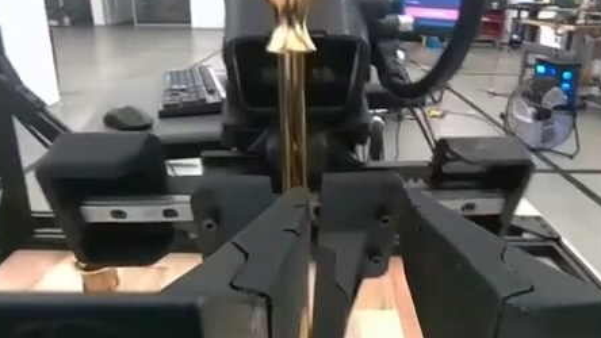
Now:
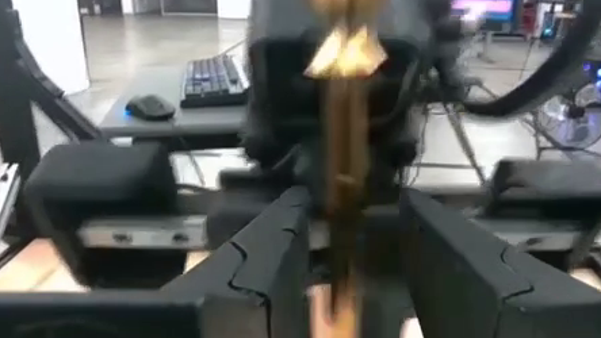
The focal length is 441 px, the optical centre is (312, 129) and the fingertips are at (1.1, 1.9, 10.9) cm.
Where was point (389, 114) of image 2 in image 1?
[344, 103]
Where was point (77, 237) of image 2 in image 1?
[80, 212]
